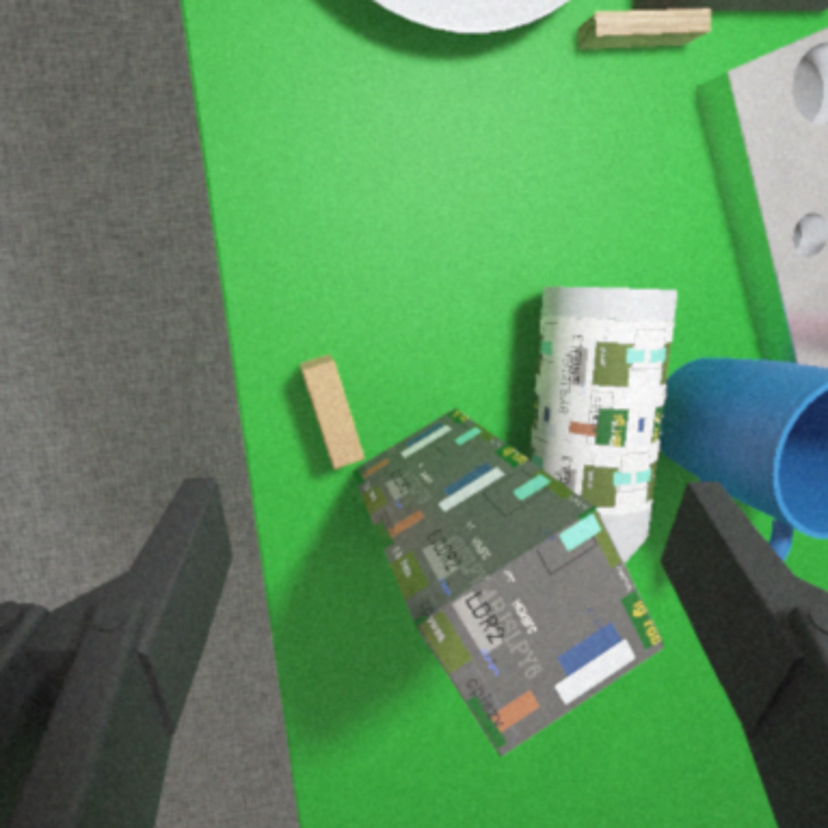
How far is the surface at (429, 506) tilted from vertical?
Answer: 0°
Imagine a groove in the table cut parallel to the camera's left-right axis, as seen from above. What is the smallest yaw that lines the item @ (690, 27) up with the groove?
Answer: 6°
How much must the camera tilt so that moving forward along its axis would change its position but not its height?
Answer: 71°
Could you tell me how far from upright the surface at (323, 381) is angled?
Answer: 90°
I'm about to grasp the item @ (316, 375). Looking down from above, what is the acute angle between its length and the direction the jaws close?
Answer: 74°
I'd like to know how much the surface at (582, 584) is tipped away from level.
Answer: 0°
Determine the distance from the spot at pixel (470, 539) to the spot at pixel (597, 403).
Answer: 12 centimetres
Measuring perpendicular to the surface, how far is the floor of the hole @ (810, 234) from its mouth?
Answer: 2 centimetres
